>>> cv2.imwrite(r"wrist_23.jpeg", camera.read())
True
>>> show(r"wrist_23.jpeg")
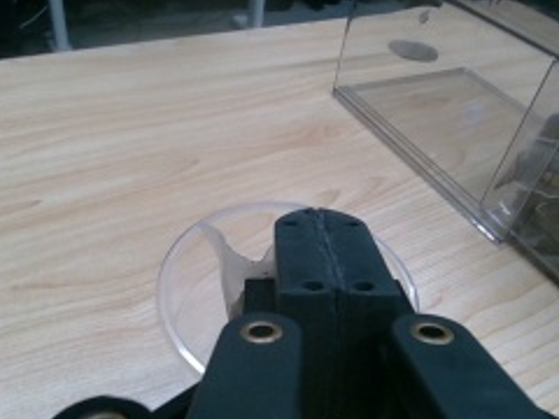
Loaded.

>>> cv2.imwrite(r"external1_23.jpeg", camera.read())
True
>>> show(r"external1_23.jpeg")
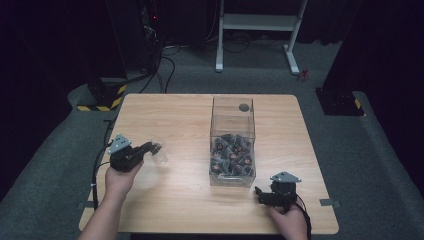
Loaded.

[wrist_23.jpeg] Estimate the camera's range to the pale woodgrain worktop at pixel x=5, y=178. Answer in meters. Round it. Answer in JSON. {"estimate_m": 0.29}
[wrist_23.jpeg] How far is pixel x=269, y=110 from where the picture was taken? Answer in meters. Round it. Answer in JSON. {"estimate_m": 0.38}
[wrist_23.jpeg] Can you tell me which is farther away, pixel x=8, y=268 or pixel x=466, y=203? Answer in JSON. {"estimate": "pixel x=466, y=203"}
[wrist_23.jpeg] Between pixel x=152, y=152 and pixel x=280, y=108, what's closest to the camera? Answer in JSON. {"estimate": "pixel x=152, y=152"}
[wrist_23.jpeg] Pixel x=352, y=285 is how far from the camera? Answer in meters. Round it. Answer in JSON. {"estimate_m": 0.08}
